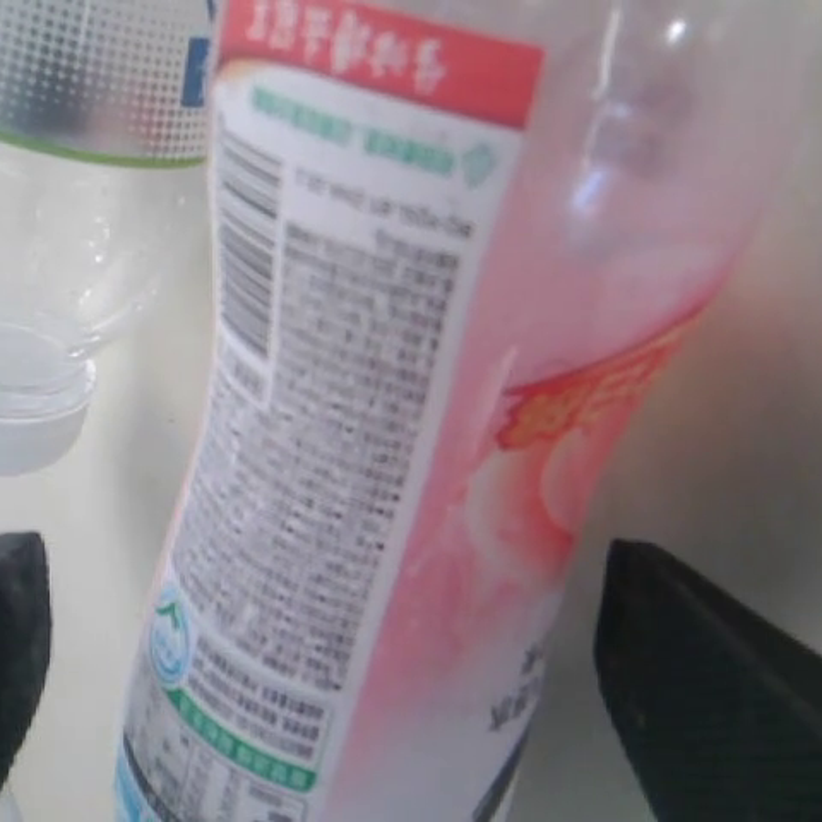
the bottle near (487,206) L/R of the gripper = Right
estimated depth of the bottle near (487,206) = 8 centimeters
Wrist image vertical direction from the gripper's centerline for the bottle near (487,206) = Up
